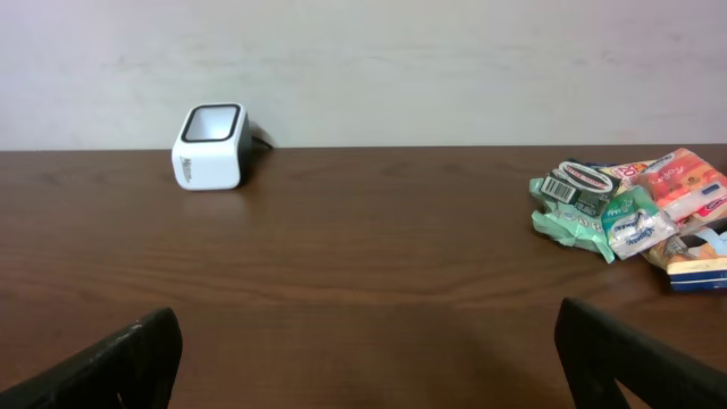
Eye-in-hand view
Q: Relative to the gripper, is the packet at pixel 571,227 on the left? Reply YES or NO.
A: NO
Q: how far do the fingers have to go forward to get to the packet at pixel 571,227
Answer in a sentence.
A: Measured along the approach axis, the fingertips are short of the packet at pixel 571,227 by 254mm.
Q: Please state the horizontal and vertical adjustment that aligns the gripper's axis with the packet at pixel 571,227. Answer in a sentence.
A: The in-plane displacement from the gripper axis to the packet at pixel 571,227 amounts to 211mm right and 104mm down.
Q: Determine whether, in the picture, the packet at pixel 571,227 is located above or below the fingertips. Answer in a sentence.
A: In the picture, the packet at pixel 571,227 is above the fingertips.
